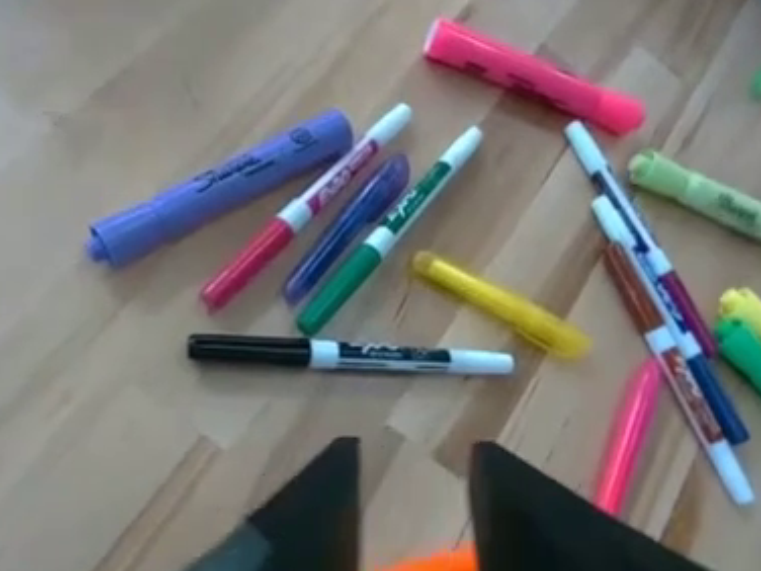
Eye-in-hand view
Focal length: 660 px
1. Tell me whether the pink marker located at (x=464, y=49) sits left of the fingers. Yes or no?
no
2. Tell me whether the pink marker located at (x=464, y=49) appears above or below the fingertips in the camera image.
In the camera image, the pink marker located at (x=464, y=49) is above the fingertips.
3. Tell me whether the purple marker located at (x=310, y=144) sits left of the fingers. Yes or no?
yes
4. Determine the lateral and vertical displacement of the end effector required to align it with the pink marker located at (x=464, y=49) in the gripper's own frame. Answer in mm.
To center the pink marker located at (x=464, y=49) on the tool axis, the gripper moves 36 mm to the right and 89 mm up.
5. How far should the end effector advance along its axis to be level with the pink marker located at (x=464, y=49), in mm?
Looks like 255 mm.
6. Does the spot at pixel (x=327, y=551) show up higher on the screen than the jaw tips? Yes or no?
No.
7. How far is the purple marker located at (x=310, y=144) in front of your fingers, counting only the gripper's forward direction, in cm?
About 19.6 cm along the axis.
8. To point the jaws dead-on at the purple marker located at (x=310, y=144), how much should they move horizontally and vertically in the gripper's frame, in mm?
Move the gripper 35 mm to the left and 47 mm up.
